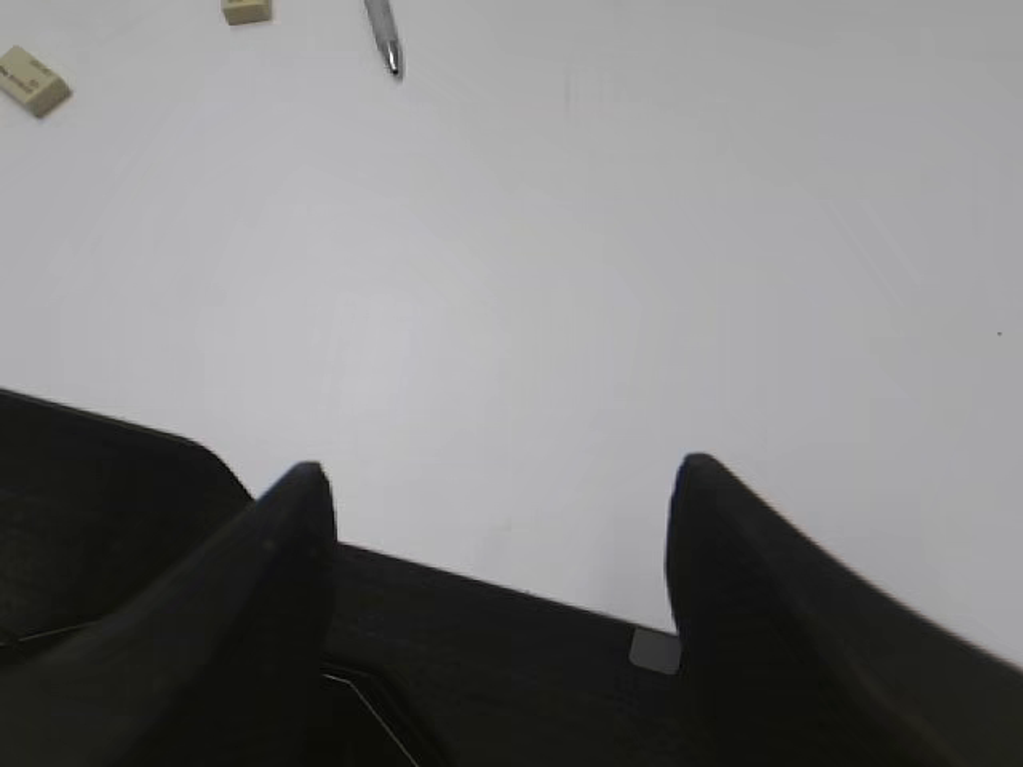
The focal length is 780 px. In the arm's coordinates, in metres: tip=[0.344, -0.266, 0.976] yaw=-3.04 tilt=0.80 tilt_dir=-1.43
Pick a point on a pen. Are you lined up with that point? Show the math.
Pen: pixel (381, 27)
Going straight down, the gripper lands at: (519, 601)
Gap right in the image ≈ -0.064 m
Gap up in the image ≈ 0.270 m
Image right, in the arm's axes = (cos(yaw), sin(yaw)) = (cos(-3.04), sin(-3.04)) = (-0.995, -0.101)
Image up, in the arm's axes = (-sin(yaw), cos(yaw)) = (0.101, -0.995)
Move = gap right × image right + gap up × image up = -0.064 × (-0.995, -0.101) + 0.270 × (0.101, -0.995) = (0.091, -0.262) m
Goal = tip + move = (0.344, -0.266) + (0.091, -0.262) = (0.435, -0.528) m
Distance to move = √(0.091² + (-0.262)²) = 0.277 m
Lined up (within 0.02 m)? 0.277 ≥ 0.02, so no
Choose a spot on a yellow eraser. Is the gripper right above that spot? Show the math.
Yellow eraser: pixel (37, 88)
Going straight down, the gripper lands at: (519, 601)
Gap right in the image ≈ -0.222 m
Gap up in the image ≈ 0.232 m
Image right, in the arm's axes = (cos(yaw), sin(yaw)) = (cos(-3.04), sin(-3.04)) = (-0.995, -0.101)
Image up, in the arm's axes = (-sin(yaw), cos(yaw)) = (0.101, -0.995)
Move = gap right × image right + gap up × image up = -0.222 × (-0.995, -0.101) + 0.232 × (0.101, -0.995) = (0.244, -0.208) m
Goal = tip + move = (0.344, -0.266) + (0.244, -0.208) = (0.588, -0.474) m
Distance to move = √(0.244² + (-0.208)²) = 0.321 m
Lined up (within 0.02 m)? 0.321 ≥ 0.02, so no
